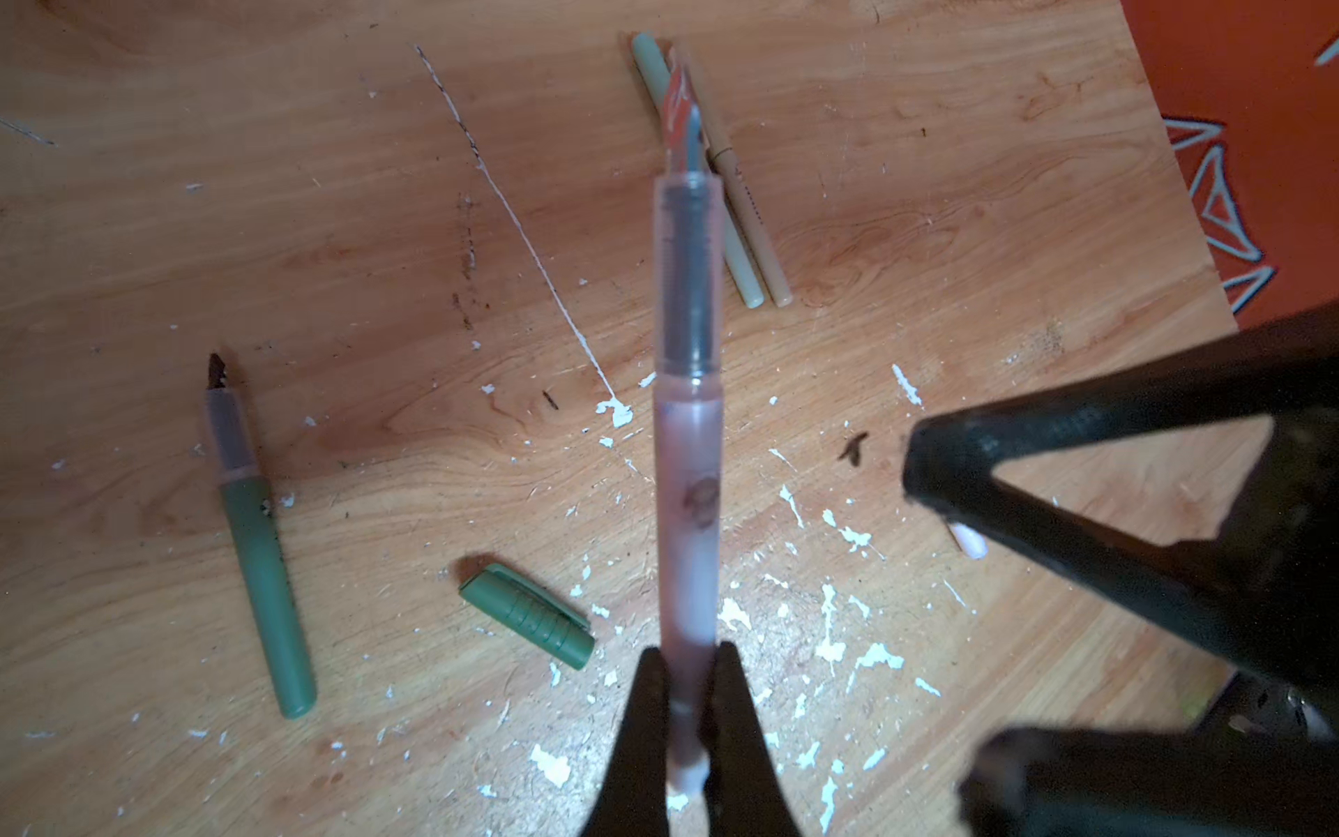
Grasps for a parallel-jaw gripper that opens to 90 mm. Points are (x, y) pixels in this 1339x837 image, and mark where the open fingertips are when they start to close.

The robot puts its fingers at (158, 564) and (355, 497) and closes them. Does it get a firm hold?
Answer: Yes

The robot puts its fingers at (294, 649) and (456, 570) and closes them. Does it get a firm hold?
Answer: No

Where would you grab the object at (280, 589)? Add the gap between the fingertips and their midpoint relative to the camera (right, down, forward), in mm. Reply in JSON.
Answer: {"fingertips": [[204, 549], [317, 512]], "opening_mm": 34, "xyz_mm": [-151, 43, 169]}

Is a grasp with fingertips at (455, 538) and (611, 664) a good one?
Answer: Yes

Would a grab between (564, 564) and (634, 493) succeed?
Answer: No

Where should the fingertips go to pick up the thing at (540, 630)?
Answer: [[499, 657], [574, 572]]

